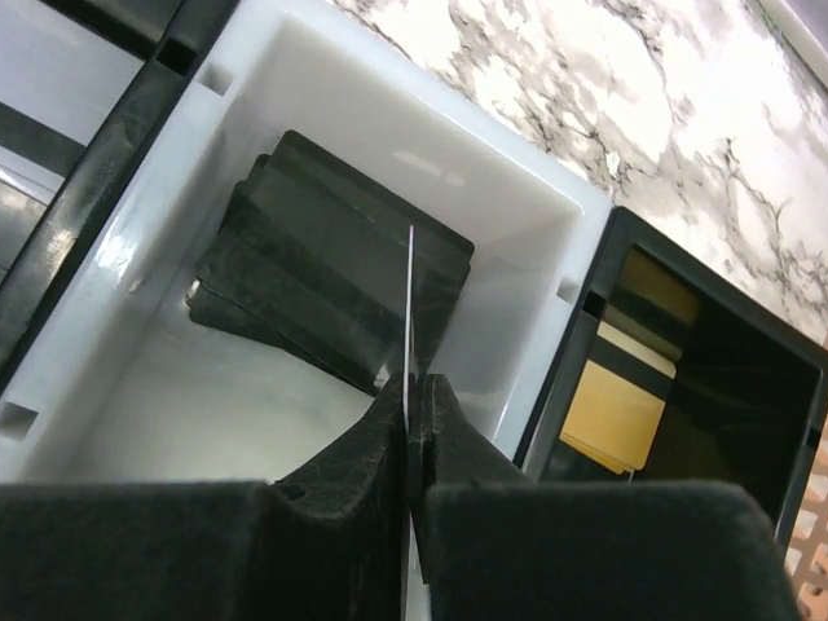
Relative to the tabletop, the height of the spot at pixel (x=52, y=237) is 75 millimeters.
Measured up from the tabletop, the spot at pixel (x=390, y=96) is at 73 millimeters.
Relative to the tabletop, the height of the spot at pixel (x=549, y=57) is 0 millimeters.
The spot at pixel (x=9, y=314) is 75 millimeters above the tabletop.
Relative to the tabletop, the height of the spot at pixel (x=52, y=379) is 76 millimeters.
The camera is 219 millimeters above the tabletop.
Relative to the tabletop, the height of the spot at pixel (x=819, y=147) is 0 millimeters.
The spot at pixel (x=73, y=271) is 76 millimeters above the tabletop.
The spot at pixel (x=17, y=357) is 76 millimeters above the tabletop.
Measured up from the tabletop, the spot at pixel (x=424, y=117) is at 74 millimeters.
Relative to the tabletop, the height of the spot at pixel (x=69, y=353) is 76 millimeters.
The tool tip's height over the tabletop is 78 millimeters.
